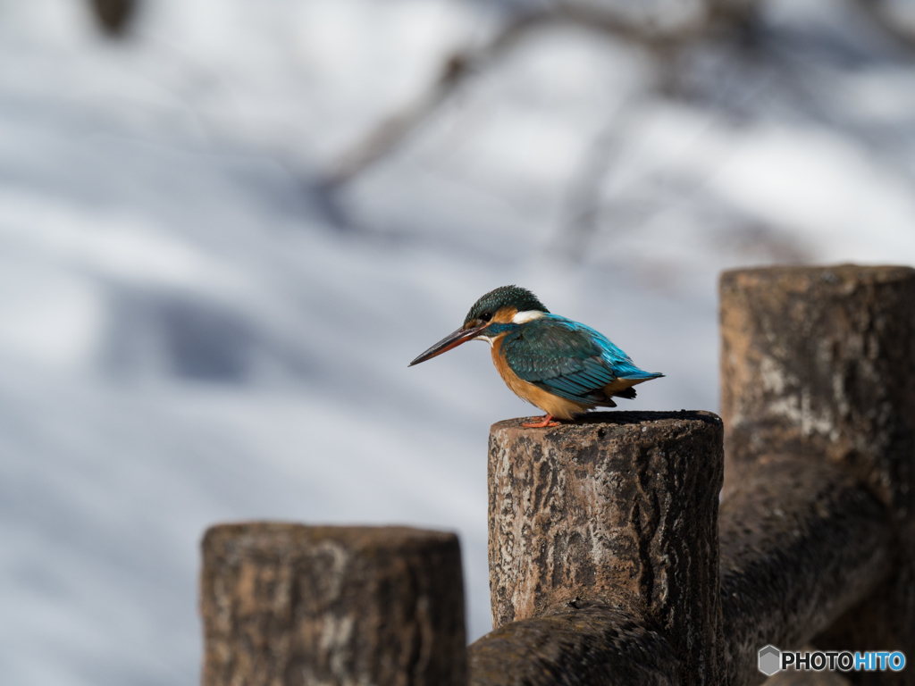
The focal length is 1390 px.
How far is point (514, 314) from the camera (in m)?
0.82
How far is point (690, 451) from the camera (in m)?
0.75
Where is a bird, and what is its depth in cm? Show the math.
Pixel: (546, 355)
Opposite edges: (464, 318), (634, 395)
Size in pixels = √((634 − 464)² + (395 − 318)²) = 187 px
Real size ≈ 10.6 cm
Depth = focal length × real size / size in pixels = 1390 × 10.6 / 187 = 78.8 cm
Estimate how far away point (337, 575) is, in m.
0.58
